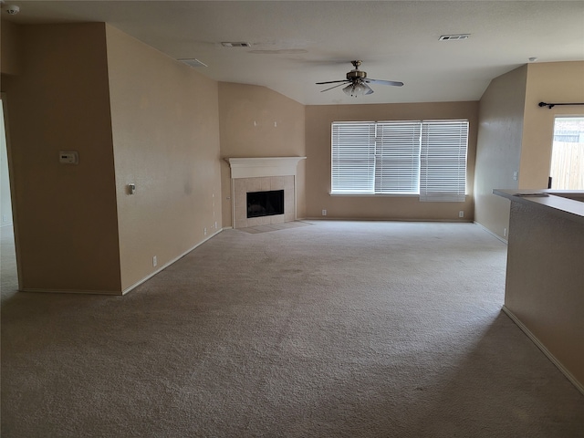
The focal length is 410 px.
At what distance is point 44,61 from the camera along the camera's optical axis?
3.89 metres

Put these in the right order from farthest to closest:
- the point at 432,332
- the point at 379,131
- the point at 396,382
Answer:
the point at 379,131 > the point at 432,332 > the point at 396,382

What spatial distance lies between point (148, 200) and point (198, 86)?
2.39m

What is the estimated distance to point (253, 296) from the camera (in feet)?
13.6

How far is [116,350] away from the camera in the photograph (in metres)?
3.02

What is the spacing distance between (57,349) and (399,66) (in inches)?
210

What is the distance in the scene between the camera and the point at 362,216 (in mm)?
8781

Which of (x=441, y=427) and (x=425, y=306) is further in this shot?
(x=425, y=306)

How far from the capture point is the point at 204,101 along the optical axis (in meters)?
6.50

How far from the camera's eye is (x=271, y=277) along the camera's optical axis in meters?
4.73

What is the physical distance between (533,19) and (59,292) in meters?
5.30

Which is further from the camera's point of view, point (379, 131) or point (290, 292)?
point (379, 131)

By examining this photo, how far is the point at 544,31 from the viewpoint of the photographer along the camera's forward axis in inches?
165

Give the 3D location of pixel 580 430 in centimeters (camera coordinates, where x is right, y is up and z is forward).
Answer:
(148, -108, 211)

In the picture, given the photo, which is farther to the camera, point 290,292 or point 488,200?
point 488,200

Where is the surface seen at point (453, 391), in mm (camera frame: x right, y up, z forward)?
(971, -1037, 2473)

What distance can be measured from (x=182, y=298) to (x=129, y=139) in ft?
5.68

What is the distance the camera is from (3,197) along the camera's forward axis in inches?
295

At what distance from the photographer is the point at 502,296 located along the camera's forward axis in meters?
4.12

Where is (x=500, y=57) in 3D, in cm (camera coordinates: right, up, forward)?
(274, 211, 541)

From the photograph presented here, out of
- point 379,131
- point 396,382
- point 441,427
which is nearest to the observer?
point 441,427

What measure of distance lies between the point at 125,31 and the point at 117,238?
2.05 meters

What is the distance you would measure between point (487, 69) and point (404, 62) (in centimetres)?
153
